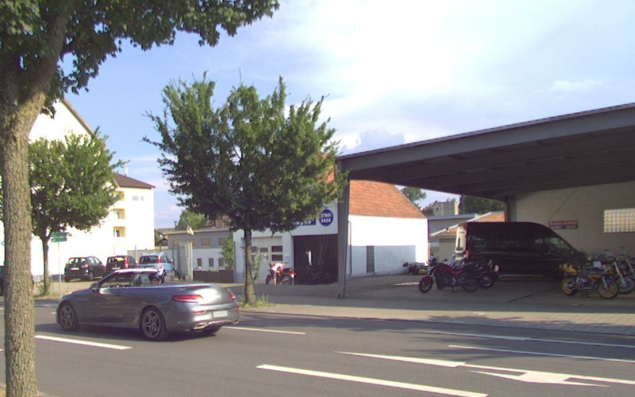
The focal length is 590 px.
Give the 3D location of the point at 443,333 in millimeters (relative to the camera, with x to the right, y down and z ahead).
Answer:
(2497, 2654, 12204)

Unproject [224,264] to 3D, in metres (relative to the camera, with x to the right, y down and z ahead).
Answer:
(-10.05, 6.87, 62.48)

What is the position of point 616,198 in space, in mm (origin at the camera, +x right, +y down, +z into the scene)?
(15854, 140, 34895)

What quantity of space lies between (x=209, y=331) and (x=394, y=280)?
21.7m

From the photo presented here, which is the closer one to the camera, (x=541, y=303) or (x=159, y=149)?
(x=541, y=303)

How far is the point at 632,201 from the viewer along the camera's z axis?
113ft

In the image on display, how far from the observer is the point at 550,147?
21.6 metres

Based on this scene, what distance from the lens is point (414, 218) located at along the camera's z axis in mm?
40595

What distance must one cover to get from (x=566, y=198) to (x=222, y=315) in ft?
101

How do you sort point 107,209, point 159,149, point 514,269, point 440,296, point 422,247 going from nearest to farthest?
point 159,149 → point 440,296 → point 107,209 → point 514,269 → point 422,247

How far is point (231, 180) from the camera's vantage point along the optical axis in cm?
1962

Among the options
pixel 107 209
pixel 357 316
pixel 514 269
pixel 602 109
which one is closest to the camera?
pixel 357 316

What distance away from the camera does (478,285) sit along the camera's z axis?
71.5ft

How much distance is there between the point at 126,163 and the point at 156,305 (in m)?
16.7

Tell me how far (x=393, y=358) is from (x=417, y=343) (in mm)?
1879

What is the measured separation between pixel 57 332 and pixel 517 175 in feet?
64.9

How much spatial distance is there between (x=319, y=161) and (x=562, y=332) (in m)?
8.72

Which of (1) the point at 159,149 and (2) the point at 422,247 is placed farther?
(2) the point at 422,247

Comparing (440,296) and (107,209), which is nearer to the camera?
(440,296)

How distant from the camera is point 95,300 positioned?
11.7 m

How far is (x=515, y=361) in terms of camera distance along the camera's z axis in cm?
879

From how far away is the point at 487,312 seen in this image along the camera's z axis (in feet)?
52.3

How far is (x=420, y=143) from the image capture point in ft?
64.0
